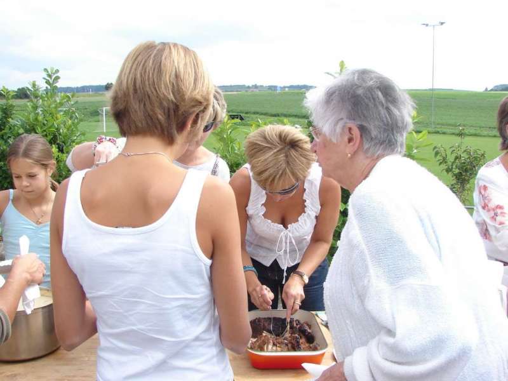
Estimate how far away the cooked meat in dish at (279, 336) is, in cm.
176.6
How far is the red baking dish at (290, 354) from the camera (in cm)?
157.0
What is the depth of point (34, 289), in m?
1.49
